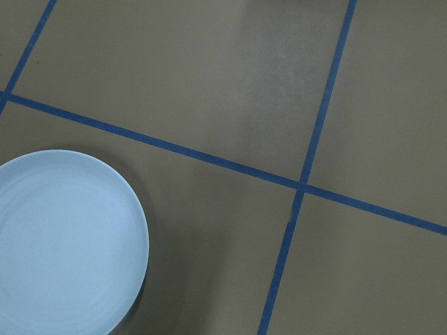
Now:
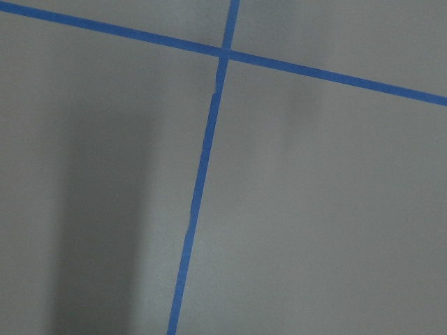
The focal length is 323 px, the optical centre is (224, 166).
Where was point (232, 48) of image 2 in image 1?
[308, 183]
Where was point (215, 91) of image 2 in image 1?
[290, 220]
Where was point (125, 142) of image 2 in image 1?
[204, 258]
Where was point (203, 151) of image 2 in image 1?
[275, 275]
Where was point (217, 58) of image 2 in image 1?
[295, 190]
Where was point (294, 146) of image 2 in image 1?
[363, 280]
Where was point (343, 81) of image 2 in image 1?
[411, 222]
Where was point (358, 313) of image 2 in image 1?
out of view
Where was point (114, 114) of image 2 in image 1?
[198, 230]
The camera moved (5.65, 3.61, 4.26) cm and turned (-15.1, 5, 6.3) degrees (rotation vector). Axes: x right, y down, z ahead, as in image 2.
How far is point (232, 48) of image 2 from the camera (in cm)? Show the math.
Match in image 1: (308, 183)
Lens distortion: small
Corrected for the turn = (308, 183) rotated by (15.1, -5, -6.3) degrees = (277, 89)
Parallax in x = 277 - 232 = 45 px
Pixels from centre = 277 - 224 = 53 px
Depth = (focal length * move right - pixels from centre * move ahead) / parallax = (323 * 5.65 - 53 * 4.26) / 45 = (1824.95 - 225.78) / 45 = 1599.17 / 45 = 35.5 cm
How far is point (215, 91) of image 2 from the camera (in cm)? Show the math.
Match in image 1: (290, 220)
Lens distortion: small
Corrected for the turn = (290, 220) rotated by (15.1, -5, -6.3) degrees = (261, 128)
Parallax in x = 261 - 215 = 46 px
Pixels from centre = 261 - 224 = 37 px
Depth = (focal length * move right - pixels from centre * move ahead) / parallax = (323 * 5.65 - 37 * 4.26) / 46 = (1824.95 - 157.62) / 46 = 1667.33 / 46 = 36.2 cm
